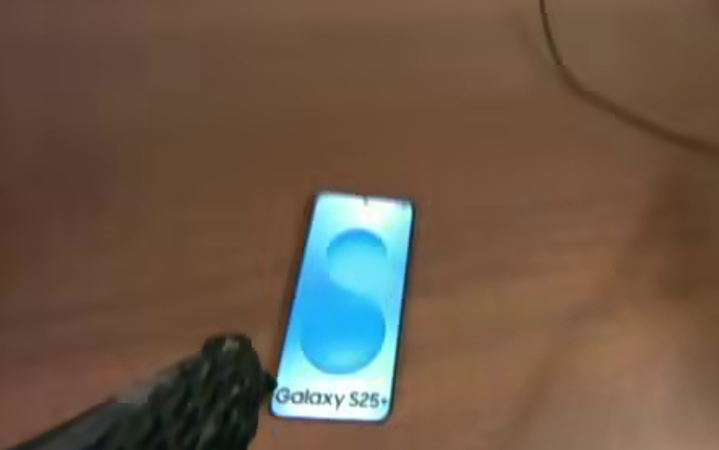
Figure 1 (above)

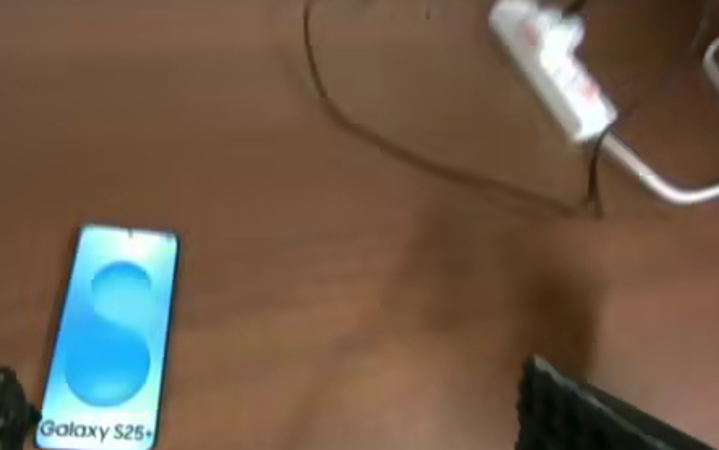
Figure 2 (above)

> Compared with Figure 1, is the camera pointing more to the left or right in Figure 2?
right
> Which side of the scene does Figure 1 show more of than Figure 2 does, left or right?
left
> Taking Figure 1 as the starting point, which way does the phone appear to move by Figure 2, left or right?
left
